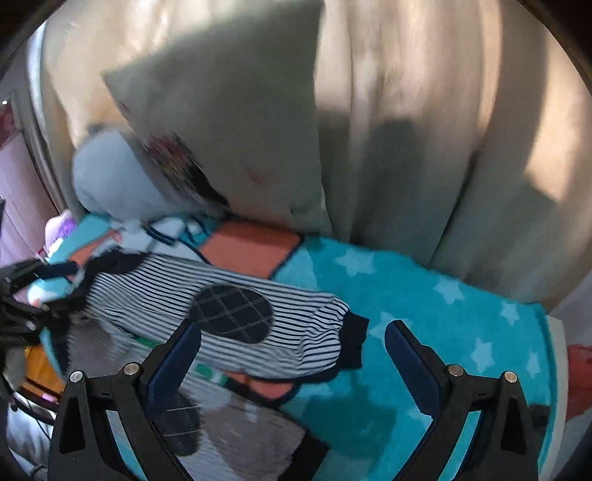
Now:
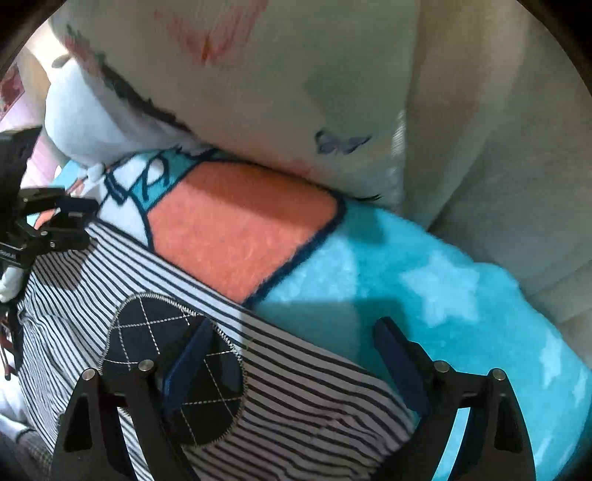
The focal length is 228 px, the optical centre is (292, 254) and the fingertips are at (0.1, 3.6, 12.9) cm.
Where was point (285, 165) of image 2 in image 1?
[275, 221]
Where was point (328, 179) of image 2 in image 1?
[295, 226]
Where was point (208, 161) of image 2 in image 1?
[230, 221]
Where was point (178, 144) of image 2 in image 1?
[203, 211]
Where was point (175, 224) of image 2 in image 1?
[221, 253]
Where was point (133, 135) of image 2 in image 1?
[171, 201]
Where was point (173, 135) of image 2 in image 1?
[201, 203]
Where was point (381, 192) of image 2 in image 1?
[320, 228]
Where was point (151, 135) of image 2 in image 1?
[185, 202]
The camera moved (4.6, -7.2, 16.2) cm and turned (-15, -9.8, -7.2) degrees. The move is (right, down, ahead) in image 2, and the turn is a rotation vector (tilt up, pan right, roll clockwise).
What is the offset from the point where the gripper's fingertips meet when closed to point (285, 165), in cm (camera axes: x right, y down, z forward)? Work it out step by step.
Same point in image 1: (275, 221)
Lens distortion: small
Corrected for the turn = (275, 221) rotated by (15, 9.8, 7.2) degrees = (323, 156)
Disparity in x = 323 - 285 = 38 px
Pixels from centre = 323 - 292 = 31 px
Depth = (focal length * move right - pixels from centre * move ahead) / disparity = (228 * 4.6 - 31 * 16.2) / 38 = (1048.8 - 502.2) / 38 = 546.6 / 38 = 14.4 cm
Right of the camera: about -0.5 cm
Down from the camera: about -5.9 cm
From the fingertips = (right, down, depth) - fingertips = (-0.5, -5.9, 14.4) - (0.1, 3.6, 12.9) = (-0.6, -9.5, 1.5) cm
Would closing now pinch that exact spot? no
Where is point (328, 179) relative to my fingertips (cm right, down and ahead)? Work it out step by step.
Same point in image 1: (295, 226)
Lens distortion: small
Corrected for the turn = (295, 226) rotated by (15, 9.8, 7.2) degrees = (344, 164)
Disparity in x = 344 - 328 = 16 px
Pixels from centre = 344 - 292 = 52 px
Depth = (focal length * move right - pixels from centre * move ahead) / disparity = (228 * 4.6 - 52 * 16.2) / 16 = (1048.8 - 842.4) / 16 = 206.4 / 16 = 12.9 cm
Right of the camera: about 2.1 cm
Down from the camera: about -4.5 cm
From the fingertips = (right, down, depth) - fingertips = (2.1, -4.5, 12.9) - (0.1, 3.6, 12.9) = (2.0, -8.1, 0.0) cm
Would closing now pinch that exact spot? no
